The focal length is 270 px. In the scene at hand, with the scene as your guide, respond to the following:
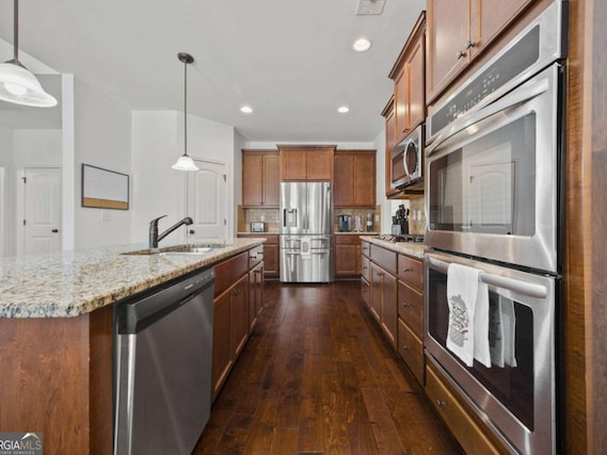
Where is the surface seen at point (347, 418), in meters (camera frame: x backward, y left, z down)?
(-1.40, -0.23, 0.99)

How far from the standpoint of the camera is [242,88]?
10.9 ft

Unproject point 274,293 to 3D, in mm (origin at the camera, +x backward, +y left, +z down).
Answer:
(-4012, 411, 968)

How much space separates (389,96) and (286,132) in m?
2.00

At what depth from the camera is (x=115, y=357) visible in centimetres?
71

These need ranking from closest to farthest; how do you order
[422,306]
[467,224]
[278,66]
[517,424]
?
[517,424], [467,224], [422,306], [278,66]

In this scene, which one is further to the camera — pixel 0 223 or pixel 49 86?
pixel 0 223

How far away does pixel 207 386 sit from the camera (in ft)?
4.17

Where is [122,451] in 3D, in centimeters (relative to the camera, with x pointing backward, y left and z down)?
(-71, 46, 57)

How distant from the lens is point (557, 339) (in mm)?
663

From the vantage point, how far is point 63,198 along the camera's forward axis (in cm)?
320

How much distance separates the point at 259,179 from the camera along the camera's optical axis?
518 cm

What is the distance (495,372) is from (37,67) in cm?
463

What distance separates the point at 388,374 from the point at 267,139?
4485 millimetres

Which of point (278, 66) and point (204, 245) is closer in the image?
point (204, 245)

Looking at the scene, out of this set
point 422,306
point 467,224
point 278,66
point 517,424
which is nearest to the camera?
point 517,424

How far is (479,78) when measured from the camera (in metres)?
0.96

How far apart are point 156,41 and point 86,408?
2943 mm

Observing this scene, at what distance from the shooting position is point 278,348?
2199mm

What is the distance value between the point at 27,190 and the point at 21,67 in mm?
4374

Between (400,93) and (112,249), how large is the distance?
2.48m

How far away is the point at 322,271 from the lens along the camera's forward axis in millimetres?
4649

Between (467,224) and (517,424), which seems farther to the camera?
(467,224)
